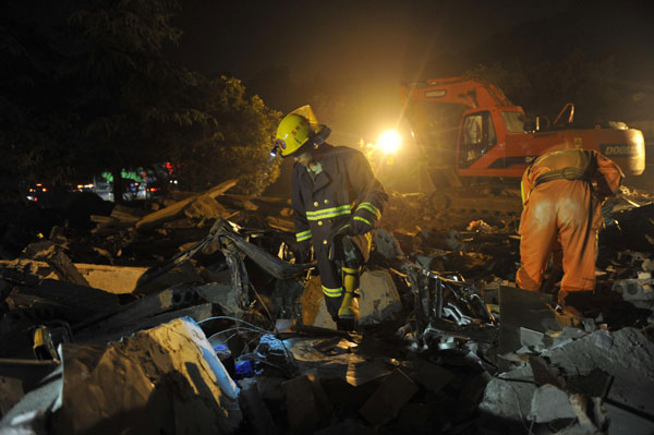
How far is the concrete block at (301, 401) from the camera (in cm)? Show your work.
Opposite edges: (296, 377), (305, 433)
Physical size: about 32.1 cm
Size in pixels = sqrt((305 - 296)^2 + (433 - 377)^2) = 57 px
Focal length: about 370 px
Distance = focal length * physical size / size in pixels = 370 * 32.1 / 57 = 208.4 cm
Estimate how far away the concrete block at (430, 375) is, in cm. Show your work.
Opposite edges: (413, 361), (451, 382)
Physical size: about 27.4 cm
Size in pixels = sqrt((451 - 413)^2 + (382 - 361)^2) = 43 px
Distance = focal length * physical size / size in pixels = 370 * 27.4 / 43 = 235.8 cm
